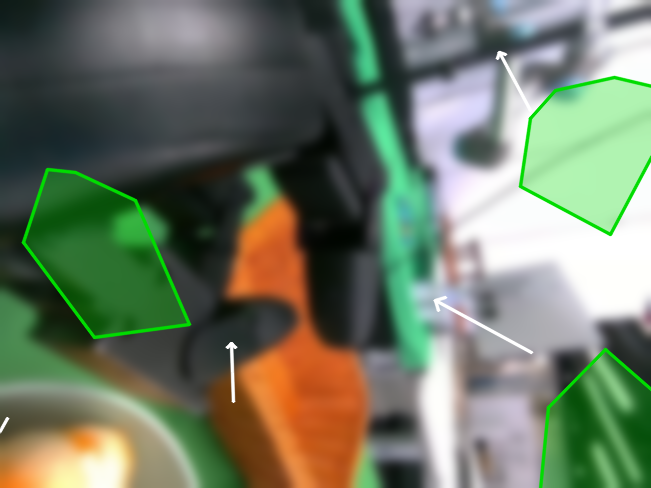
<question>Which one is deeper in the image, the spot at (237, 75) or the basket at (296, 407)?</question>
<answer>basket at (296, 407)</answer>
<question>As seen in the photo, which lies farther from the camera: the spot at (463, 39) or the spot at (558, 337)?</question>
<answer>spot at (463, 39)</answer>
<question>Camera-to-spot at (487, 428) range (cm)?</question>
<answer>462.0</answer>
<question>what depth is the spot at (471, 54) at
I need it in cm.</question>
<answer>68.5</answer>
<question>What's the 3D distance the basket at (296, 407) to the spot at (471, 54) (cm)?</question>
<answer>63.4</answer>
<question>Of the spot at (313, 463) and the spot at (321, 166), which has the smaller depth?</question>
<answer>spot at (321, 166)</answer>
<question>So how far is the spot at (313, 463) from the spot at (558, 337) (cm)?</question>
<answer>106.3</answer>
